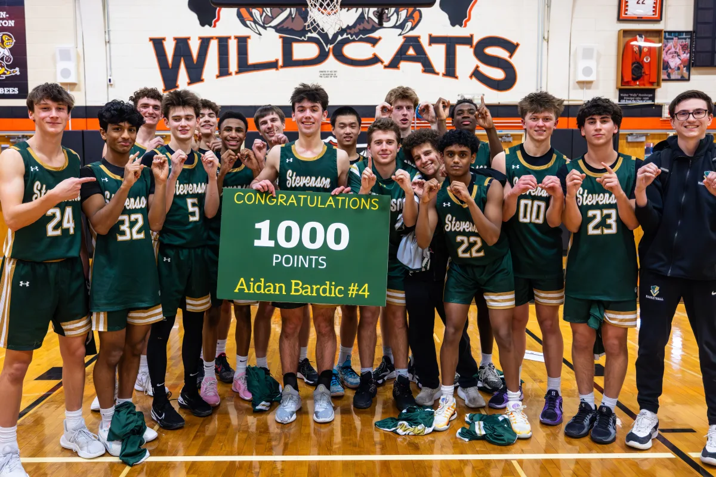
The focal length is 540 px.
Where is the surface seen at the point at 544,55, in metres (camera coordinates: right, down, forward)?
(3.70, -3.63, 10.79)

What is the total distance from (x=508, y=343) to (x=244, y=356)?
2091mm

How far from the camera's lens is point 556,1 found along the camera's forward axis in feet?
35.0

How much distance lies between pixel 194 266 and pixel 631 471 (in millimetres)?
3069

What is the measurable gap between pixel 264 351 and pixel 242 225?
4.12ft

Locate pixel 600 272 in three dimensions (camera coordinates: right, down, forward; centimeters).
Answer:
(157, 22, 352)

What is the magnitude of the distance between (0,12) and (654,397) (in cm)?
1244

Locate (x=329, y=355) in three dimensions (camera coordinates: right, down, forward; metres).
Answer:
(-0.21, 0.87, 4.01)

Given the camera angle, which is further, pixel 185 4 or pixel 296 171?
pixel 185 4

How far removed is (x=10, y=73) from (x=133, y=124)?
370 inches

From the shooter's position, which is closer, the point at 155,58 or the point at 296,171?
the point at 296,171

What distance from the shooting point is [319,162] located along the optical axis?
3.90m

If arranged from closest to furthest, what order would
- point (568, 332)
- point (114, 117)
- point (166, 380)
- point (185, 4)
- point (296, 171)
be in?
point (114, 117), point (296, 171), point (166, 380), point (568, 332), point (185, 4)

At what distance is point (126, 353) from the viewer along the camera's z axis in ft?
11.5

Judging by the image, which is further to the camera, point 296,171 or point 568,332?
point 568,332

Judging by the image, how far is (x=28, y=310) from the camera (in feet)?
10.0

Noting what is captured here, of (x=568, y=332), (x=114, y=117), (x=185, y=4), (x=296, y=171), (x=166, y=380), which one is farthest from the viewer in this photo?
(x=185, y=4)

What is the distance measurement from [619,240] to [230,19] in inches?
365

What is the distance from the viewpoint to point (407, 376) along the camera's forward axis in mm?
4066

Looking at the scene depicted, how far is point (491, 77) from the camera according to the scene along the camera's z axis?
35.4ft

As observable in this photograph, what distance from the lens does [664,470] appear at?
3180mm

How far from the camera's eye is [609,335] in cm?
356

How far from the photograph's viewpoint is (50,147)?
3137 millimetres
